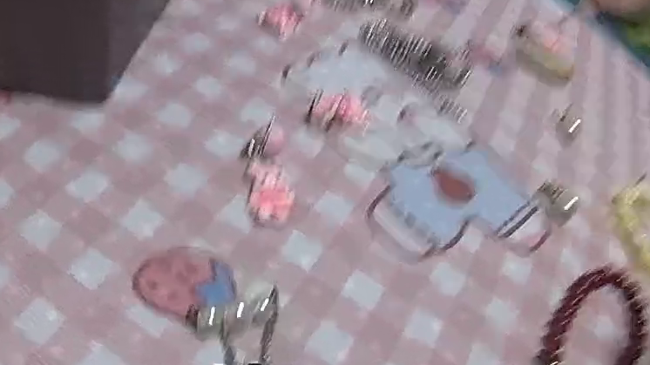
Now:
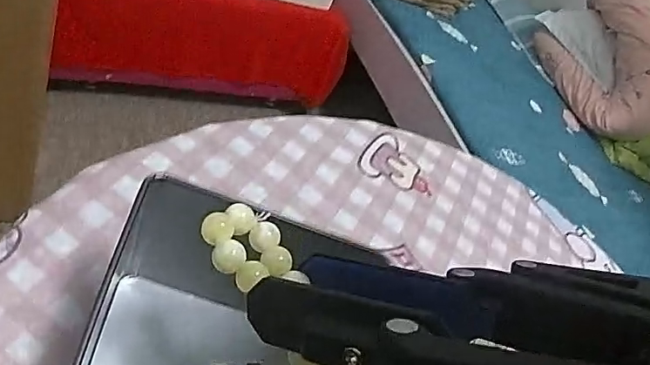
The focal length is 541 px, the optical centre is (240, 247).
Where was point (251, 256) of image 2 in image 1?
moved
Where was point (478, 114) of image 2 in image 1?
out of view
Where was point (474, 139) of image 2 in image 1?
hidden
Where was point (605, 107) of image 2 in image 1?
out of view
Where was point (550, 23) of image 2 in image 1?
out of view
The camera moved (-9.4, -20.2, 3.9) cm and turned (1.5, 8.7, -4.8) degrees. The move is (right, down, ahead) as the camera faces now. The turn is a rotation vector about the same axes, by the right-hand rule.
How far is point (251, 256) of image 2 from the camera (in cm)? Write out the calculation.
In image 1: it moved, so can't triangulate
Depth ~ 15.6 cm
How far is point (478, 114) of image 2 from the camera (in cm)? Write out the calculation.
In image 1: out of view, so can't triangulate
Depth ~ 105.3 cm
